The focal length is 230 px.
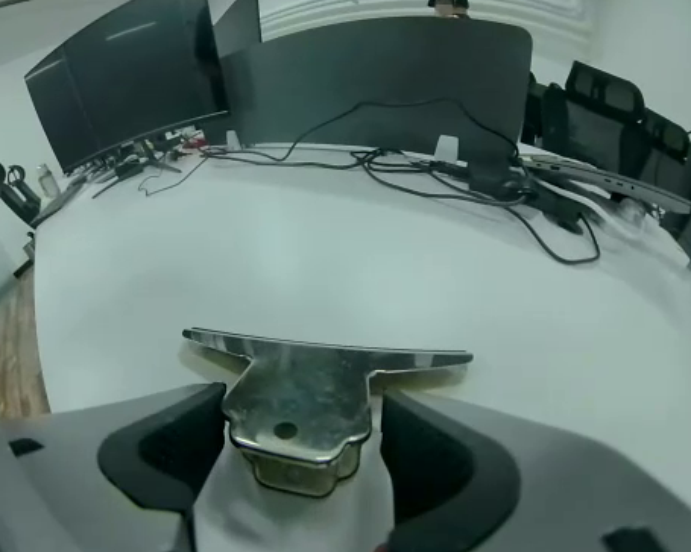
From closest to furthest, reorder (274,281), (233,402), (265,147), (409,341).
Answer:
(233,402)
(409,341)
(274,281)
(265,147)

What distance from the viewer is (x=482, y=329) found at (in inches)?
6.19

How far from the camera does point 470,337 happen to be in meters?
0.15

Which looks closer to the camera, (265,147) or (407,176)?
(407,176)

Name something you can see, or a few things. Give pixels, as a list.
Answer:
- metal clip (304, 399)
- monitor (134, 65)

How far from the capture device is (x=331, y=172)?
0.38 meters

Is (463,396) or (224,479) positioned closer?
(224,479)

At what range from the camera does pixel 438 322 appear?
0.530 feet

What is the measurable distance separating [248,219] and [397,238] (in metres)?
0.18

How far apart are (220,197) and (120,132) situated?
0.47 m

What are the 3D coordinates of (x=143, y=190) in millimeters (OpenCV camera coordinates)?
(-457, -204, 386)

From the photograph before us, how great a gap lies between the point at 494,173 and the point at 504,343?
296 millimetres

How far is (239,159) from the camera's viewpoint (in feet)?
1.49

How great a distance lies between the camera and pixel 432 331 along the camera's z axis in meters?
0.16

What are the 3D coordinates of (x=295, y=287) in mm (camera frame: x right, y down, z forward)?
(-40, 9, 183)

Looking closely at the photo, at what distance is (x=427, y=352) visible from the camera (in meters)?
0.12

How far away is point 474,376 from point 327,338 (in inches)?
3.85

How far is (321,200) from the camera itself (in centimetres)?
29.4
